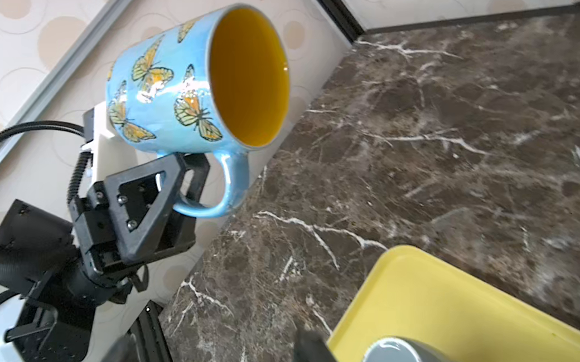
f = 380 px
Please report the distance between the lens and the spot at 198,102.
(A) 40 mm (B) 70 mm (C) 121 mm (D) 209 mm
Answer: D
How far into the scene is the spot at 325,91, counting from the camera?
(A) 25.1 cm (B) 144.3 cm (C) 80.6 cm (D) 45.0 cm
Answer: C
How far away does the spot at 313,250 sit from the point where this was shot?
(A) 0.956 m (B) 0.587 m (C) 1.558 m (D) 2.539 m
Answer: B
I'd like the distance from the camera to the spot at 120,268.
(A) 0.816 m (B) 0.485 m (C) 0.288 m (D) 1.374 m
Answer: C
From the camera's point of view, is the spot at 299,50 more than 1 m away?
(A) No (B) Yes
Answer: A
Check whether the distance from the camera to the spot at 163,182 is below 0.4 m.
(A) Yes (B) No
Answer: A
